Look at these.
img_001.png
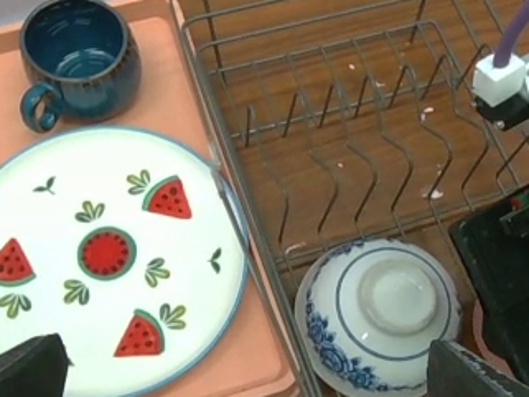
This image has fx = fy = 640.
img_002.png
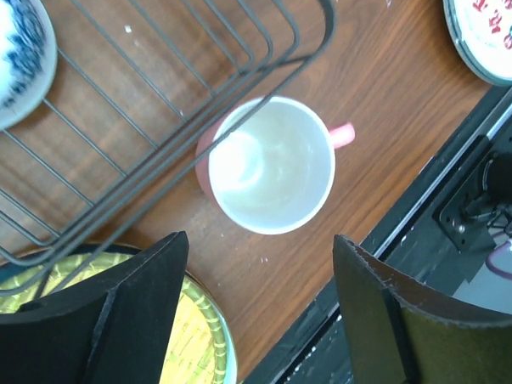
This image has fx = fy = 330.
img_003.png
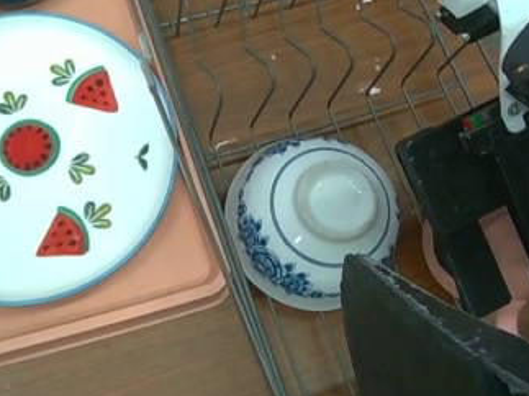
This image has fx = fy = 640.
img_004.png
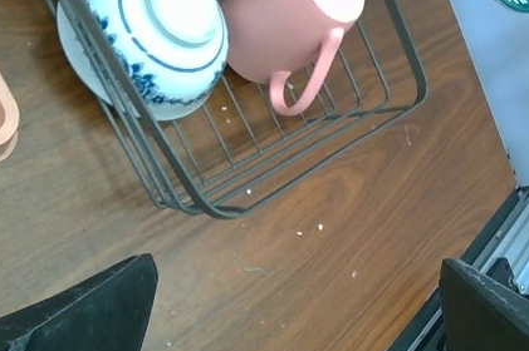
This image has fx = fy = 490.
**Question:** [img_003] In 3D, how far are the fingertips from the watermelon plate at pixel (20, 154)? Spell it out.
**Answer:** thirty-one centimetres

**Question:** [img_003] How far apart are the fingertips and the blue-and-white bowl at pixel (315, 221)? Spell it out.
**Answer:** twenty-four centimetres

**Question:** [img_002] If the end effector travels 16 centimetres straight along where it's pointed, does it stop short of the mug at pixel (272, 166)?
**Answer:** no

